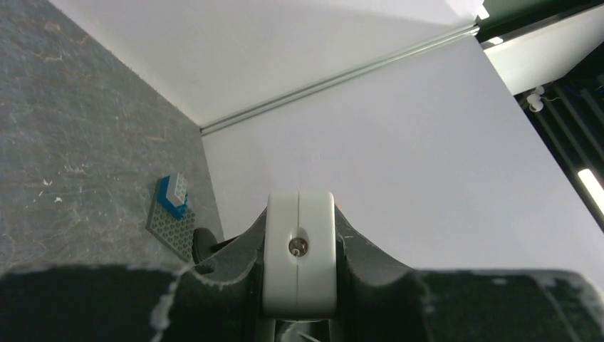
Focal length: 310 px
1. What depth would a depth sensor at the camera report for the point at column 375, row 28? A rough figure will do.
approx. 34in
2. Is the point at column 157, row 258 or is the point at column 380, row 167 the farther one from the camera?
the point at column 380, row 167
3. Estimate depth: the point at column 325, row 214. A rough figure will do.
approx. 3in
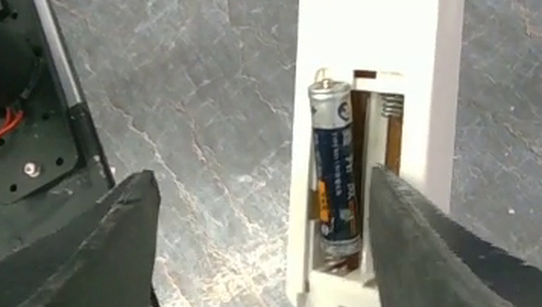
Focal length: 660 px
4. What depth would a depth sensor at the camera report for the point at column 343, row 49? A rough figure will do.
approx. 6in
5. Is the point at column 76, row 52 or is the point at column 201, row 207 the farther one from the camera?
the point at column 76, row 52
6. Estimate depth: the point at column 532, row 66. A rough figure will do.
approx. 16in
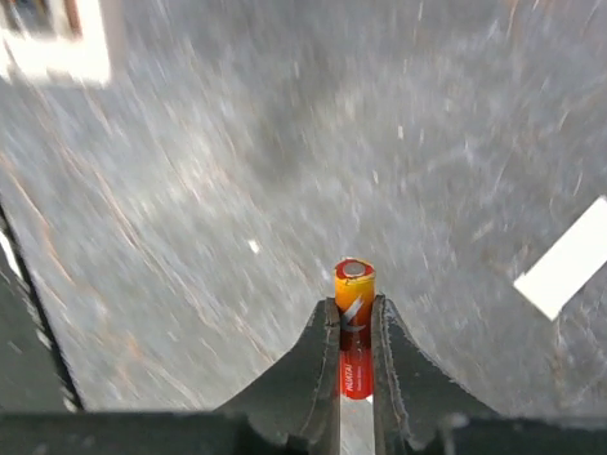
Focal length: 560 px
7. What depth would a depth sensor at the camera report for the point at column 302, row 217? A rough figure will do.
approx. 12in
8. Estimate depth: the point at column 523, row 50. A rough figure will do.
approx. 11in
